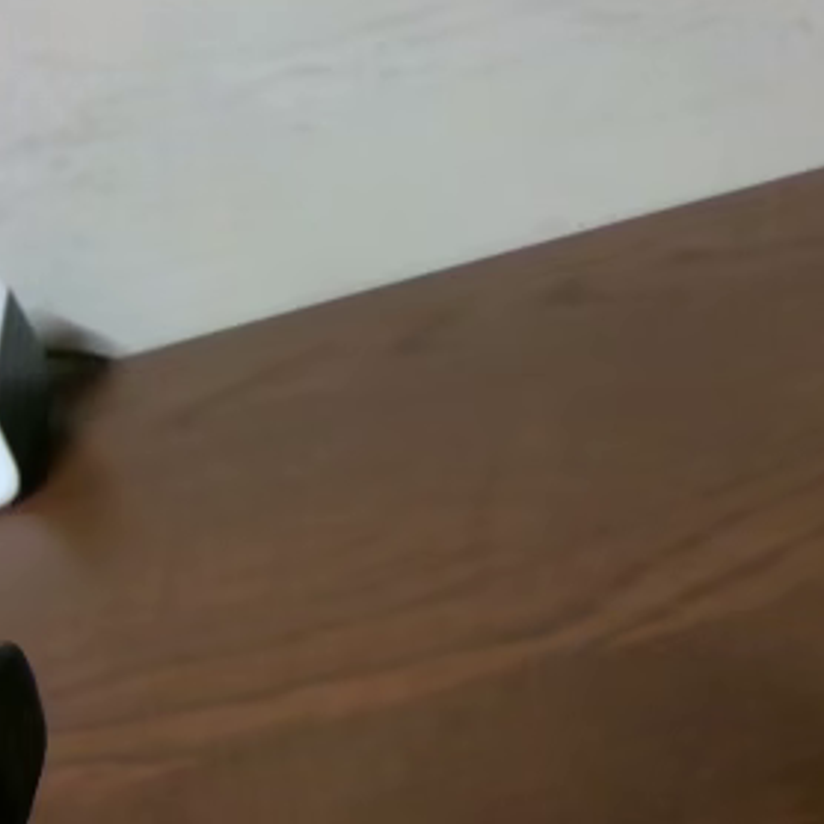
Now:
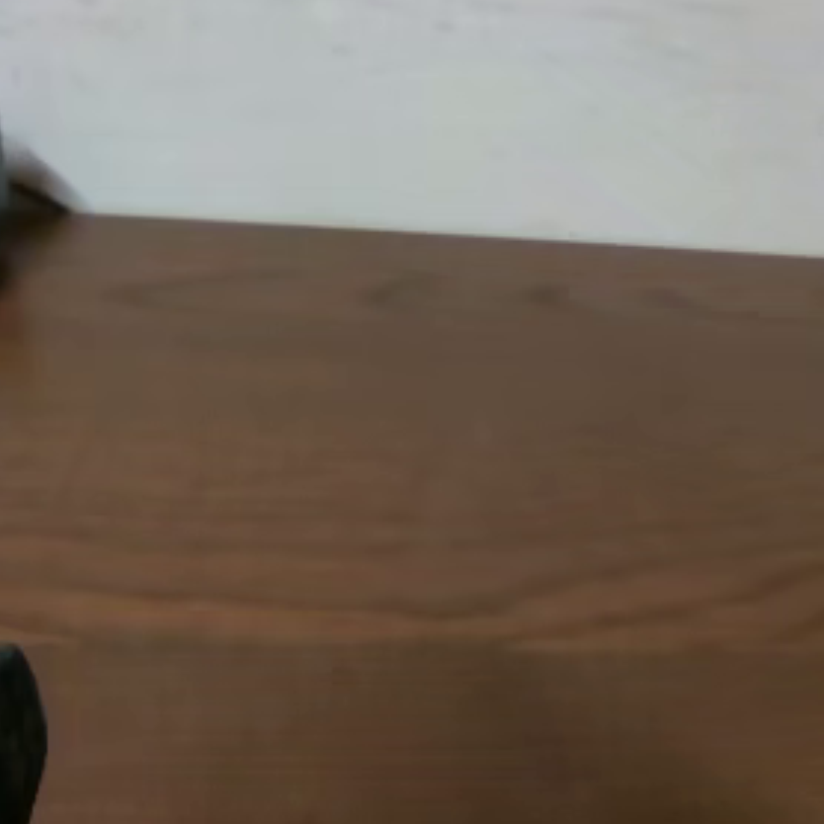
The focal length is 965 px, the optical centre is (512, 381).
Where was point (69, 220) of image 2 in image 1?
[112, 368]
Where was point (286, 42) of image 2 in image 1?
[249, 140]
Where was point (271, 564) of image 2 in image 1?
[363, 633]
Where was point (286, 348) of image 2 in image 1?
[332, 423]
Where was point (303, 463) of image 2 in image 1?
[373, 527]
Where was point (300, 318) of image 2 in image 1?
[340, 390]
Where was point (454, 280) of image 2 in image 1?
[476, 306]
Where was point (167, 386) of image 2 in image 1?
[232, 494]
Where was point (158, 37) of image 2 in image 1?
[134, 175]
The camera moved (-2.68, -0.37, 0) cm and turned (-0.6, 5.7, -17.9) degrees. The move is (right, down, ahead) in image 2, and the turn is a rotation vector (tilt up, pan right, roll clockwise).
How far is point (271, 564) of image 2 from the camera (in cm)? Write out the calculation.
Same point in image 1: (363, 633)
Lens distortion: small
Without the rotation = (363, 633) rotated by (0.6, -5.7, 17.9) degrees = (194, 554)
Shift in x = 194 - 271 = -77 px
Pixels from centre = 194 - 512 = -318 px
Depth = (focal length · move right - pixels from centre · move ahead) / shift = (965 · (-2.68) - (-318) · 0) / (-77) = (-2586.2 - 0) / (-77) = -2586.2 / (-77) = 33.6 cm
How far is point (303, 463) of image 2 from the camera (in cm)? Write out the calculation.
Same point in image 1: (373, 527)
Lens distortion: small
Without the rotation = (373, 527) rotated by (0.6, -5.7, 17.9) degrees = (237, 454)
Shift in x = 237 - 303 = -66 px
Pixels from centre = 237 - 512 = -275 px
Depth = (focal length · move right - pixels from centre · move ahead) / shift = (965 · (-2.68) - (-275) · 0) / (-66) = (-2586.2 - 0) / (-66) = -2586.2 / (-66) = 39.2 cm
